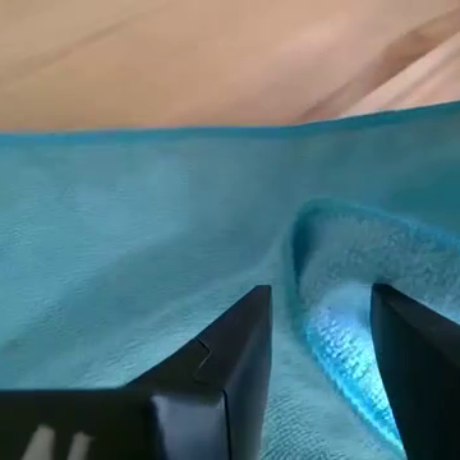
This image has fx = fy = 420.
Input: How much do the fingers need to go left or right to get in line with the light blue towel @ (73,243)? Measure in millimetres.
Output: Left: 89 mm
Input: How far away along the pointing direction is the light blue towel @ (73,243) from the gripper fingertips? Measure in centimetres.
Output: ~4.7 cm
